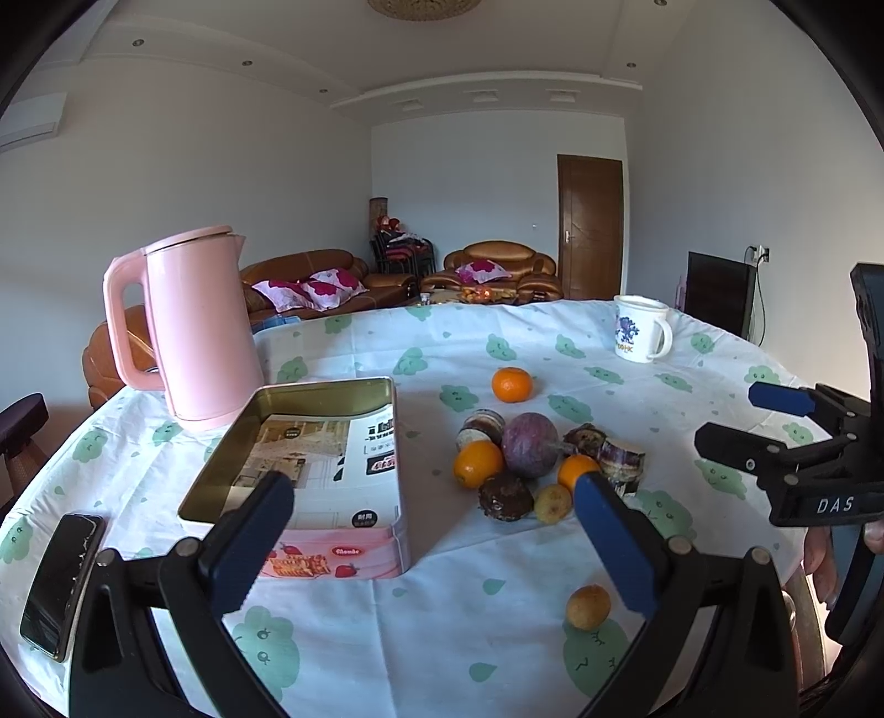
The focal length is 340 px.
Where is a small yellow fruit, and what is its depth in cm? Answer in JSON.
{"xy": [552, 503], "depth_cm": 21.0}
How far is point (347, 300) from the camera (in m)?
2.89
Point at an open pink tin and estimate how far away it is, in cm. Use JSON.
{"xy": [310, 470], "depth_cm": 27.5}
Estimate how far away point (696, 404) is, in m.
0.35
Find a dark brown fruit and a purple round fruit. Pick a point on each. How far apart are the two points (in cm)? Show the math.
Dark brown fruit: pixel (504, 495), depth ≈ 21.6 cm
Purple round fruit: pixel (530, 444), depth ≈ 24.2 cm
Gap in the image plane ≈ 3.8 cm
Depth gap = 24.2 - 21.6 = 2.6 cm
Straight-line distance = √(gap in the image plane² + depth gap²) = √(3.8² + 2.6²) = 4.6 cm
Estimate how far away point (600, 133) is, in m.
3.14
